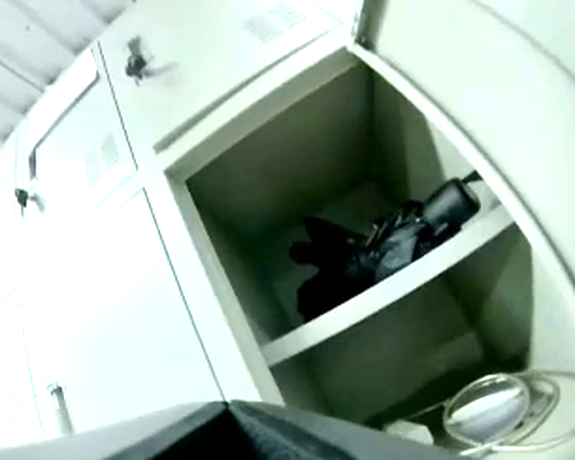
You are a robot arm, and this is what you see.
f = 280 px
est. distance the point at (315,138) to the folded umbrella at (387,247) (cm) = 21.3
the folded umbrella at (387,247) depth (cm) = 29.8
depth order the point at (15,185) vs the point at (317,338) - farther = point at (15,185)
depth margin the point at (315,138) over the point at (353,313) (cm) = 17.9
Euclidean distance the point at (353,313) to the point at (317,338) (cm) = 3.9
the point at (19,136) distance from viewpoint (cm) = 46.6
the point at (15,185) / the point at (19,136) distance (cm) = 15.9
